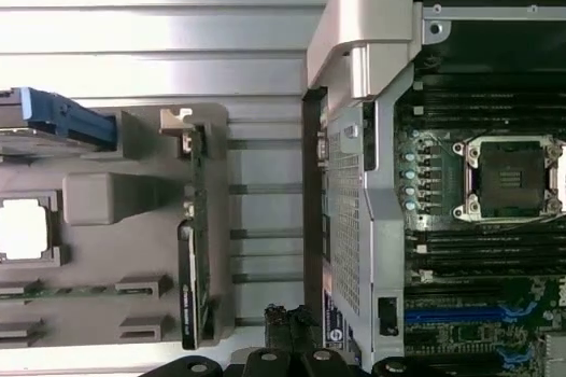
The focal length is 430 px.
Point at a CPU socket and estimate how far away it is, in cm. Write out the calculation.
Pixel: (511, 171)
Opposite edges: (464, 179), (559, 179)
Apparent span = 559 - 464 = 95 px
Actual span ≈ 8.3 cm
Distance from the camera = focal length × actual span / apparent span = 430 × 8.3 / 95 = 37.6 cm
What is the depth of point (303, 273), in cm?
37.3
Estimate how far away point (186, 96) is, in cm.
37.5
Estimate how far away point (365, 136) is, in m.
0.23
